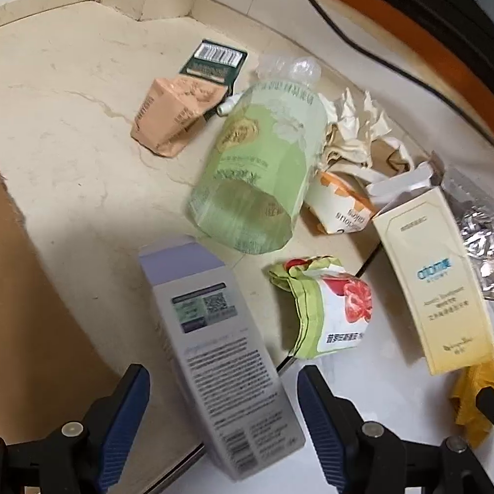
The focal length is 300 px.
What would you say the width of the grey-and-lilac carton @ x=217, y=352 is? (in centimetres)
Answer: Roughly 3.5 centimetres.
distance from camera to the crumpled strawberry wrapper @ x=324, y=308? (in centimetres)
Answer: Roughly 14.2 centimetres.
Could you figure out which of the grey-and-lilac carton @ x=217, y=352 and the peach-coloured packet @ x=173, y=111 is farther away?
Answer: The peach-coloured packet.
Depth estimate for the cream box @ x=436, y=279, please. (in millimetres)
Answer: Roughly 151 millimetres.
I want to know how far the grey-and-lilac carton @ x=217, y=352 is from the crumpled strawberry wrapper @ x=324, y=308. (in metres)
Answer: Roughly 0.062 metres.
